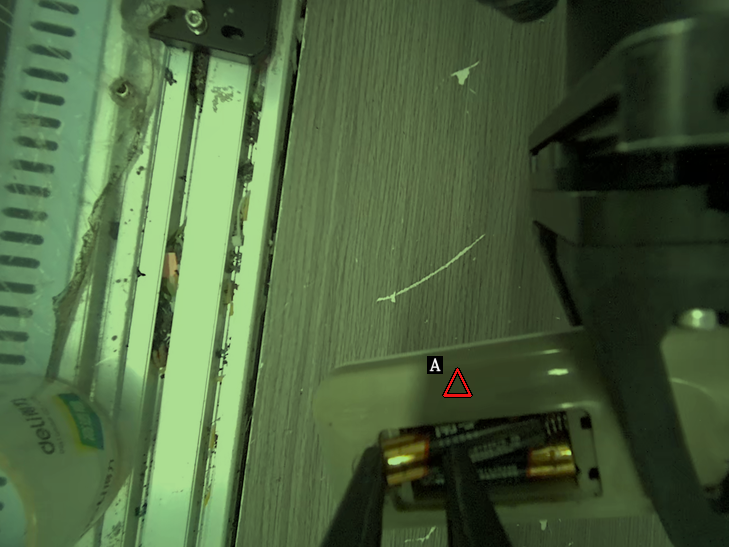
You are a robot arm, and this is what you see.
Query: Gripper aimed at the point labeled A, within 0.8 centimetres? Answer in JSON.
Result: {"value": false}
